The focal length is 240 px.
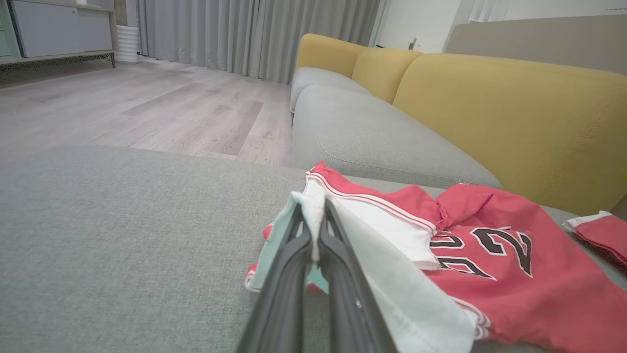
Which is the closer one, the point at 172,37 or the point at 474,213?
the point at 474,213

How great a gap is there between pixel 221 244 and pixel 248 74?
3.59 m

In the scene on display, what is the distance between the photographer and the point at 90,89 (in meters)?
1.56

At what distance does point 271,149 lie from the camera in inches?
52.75

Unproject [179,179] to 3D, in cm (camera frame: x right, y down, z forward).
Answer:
(-16.5, -1.0, 29.2)

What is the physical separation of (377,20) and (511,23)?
2287 mm

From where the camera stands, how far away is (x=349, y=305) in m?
0.06

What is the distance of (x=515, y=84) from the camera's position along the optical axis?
735 mm

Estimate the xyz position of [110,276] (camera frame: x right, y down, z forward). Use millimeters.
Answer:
(-144, 63, 163)

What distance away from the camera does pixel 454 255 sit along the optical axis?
22.6cm

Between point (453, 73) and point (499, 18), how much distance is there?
3.046 feet

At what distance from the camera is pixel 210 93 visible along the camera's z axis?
6.922 ft

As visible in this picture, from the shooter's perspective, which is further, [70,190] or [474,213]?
[474,213]

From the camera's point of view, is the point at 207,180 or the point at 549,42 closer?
the point at 207,180

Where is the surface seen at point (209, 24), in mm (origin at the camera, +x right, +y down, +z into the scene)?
(-1326, -2075, 2969)

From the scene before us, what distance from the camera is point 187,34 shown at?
9.846 feet

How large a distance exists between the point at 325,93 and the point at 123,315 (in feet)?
3.81

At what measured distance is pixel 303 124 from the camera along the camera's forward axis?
0.89m

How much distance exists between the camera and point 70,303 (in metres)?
0.14

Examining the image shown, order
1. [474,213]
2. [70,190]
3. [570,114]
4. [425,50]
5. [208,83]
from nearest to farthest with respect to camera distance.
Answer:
[70,190], [474,213], [570,114], [425,50], [208,83]

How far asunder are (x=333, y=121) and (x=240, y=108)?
136.6cm

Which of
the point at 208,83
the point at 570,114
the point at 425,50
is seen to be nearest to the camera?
the point at 570,114

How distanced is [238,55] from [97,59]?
1540 millimetres
